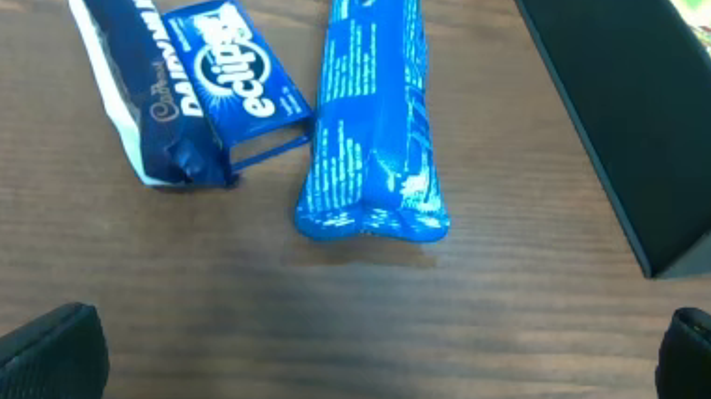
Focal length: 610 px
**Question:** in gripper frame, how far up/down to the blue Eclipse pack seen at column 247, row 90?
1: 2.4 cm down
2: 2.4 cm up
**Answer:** 1

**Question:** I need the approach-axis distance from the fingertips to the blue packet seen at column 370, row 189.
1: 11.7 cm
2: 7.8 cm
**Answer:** 1

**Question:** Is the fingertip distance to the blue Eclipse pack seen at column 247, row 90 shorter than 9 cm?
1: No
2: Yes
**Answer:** 1

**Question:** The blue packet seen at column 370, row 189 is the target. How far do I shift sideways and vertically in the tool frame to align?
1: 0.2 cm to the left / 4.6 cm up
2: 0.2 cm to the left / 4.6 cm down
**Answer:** 2

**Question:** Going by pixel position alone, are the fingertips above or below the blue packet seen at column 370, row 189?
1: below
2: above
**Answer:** 1

